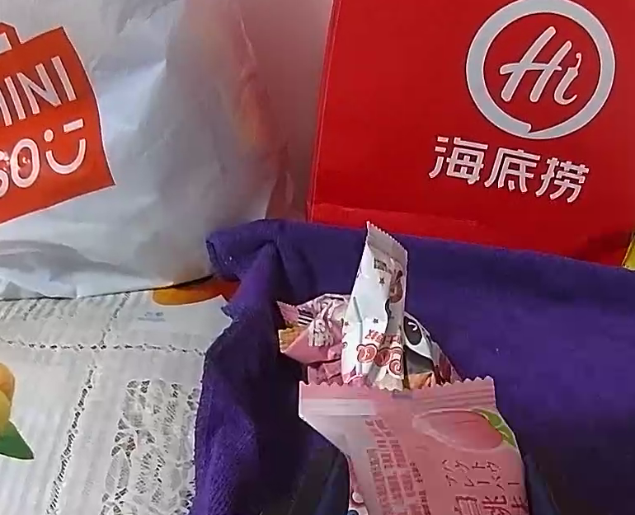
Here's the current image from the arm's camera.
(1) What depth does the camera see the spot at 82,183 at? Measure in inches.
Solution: Approximately 9.3 in
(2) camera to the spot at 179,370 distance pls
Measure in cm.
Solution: Approximately 24.5 cm
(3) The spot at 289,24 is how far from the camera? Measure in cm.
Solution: Approximately 33.8 cm
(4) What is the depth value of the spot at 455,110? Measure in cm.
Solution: Approximately 25.9 cm
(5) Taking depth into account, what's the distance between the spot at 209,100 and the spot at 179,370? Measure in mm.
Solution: Approximately 133 mm
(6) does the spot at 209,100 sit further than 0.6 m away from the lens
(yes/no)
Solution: No
